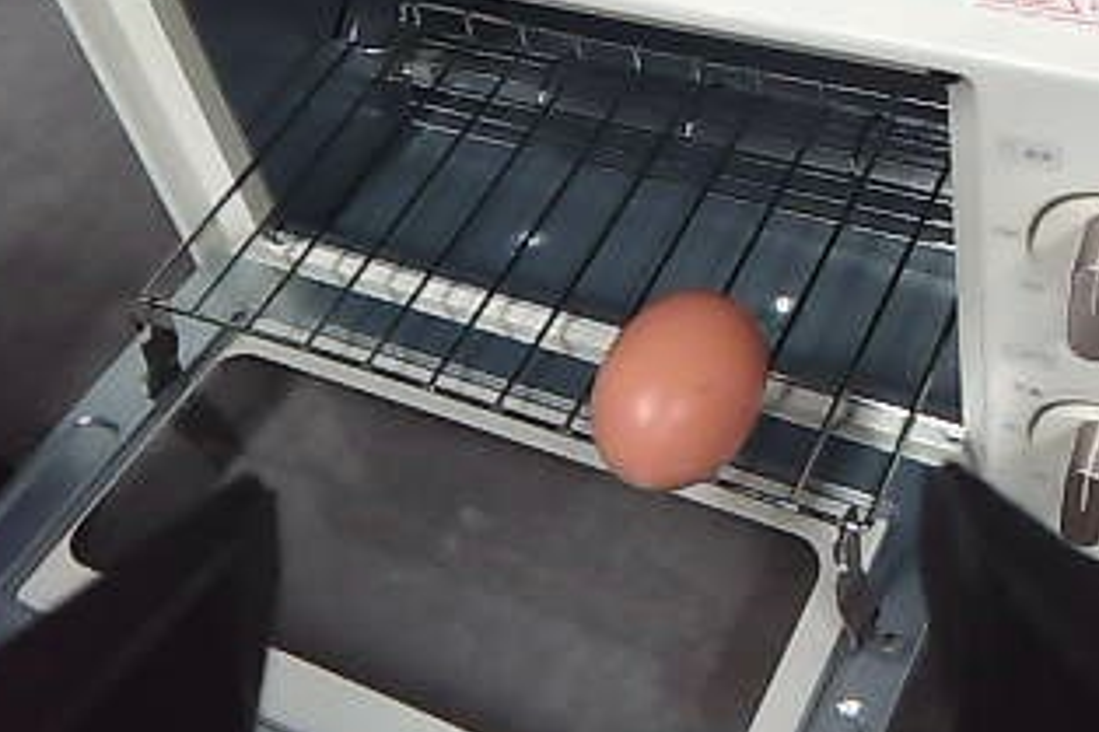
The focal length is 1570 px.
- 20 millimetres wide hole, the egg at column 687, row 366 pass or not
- Nope
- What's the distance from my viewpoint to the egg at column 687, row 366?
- ~43.2 centimetres
